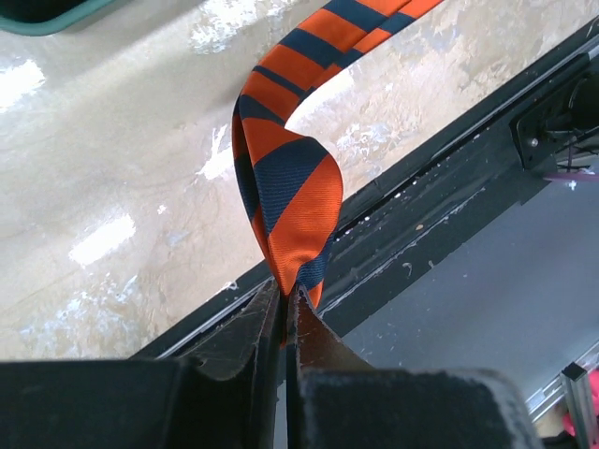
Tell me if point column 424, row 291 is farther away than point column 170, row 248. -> yes
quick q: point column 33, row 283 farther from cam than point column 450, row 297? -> no
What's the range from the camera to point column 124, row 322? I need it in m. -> The estimated depth of point column 124, row 322 from the camera is 0.324 metres.
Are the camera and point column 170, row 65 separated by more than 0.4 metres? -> no
